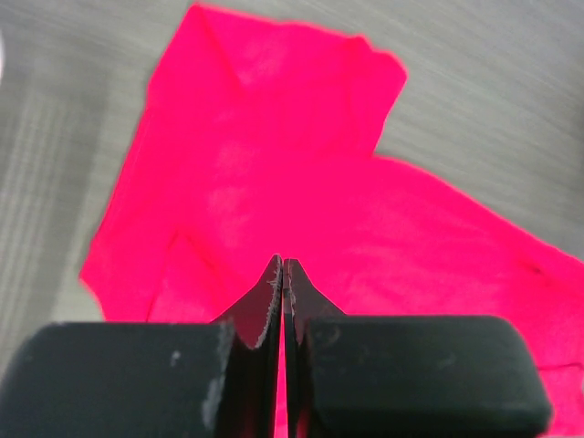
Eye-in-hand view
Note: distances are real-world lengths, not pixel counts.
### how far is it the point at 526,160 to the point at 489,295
175 mm

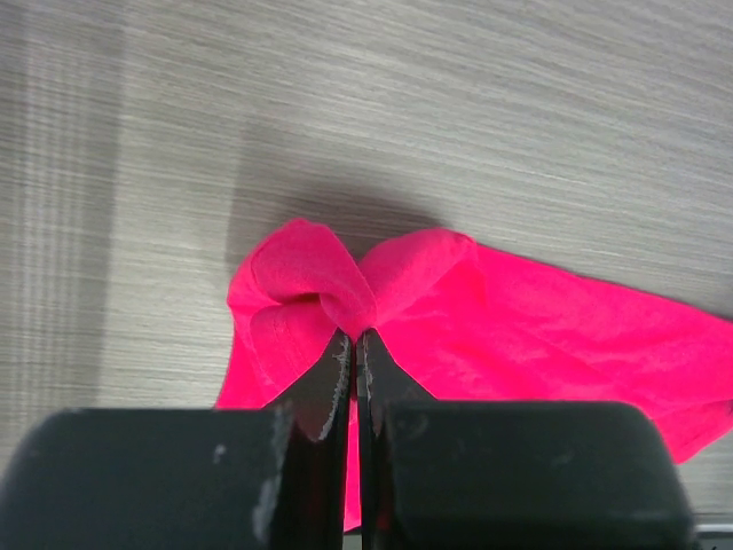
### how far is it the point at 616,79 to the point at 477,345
228 mm

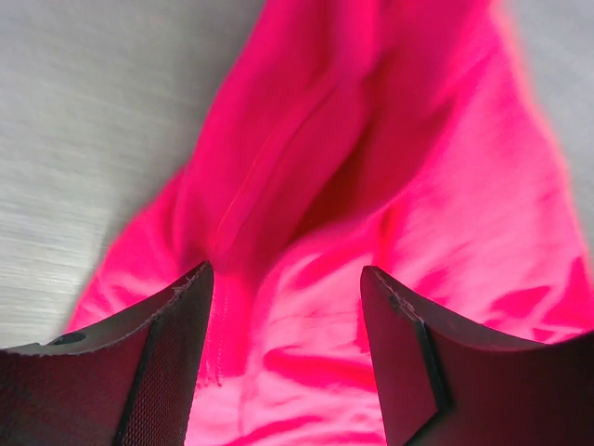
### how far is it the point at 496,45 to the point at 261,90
99 mm

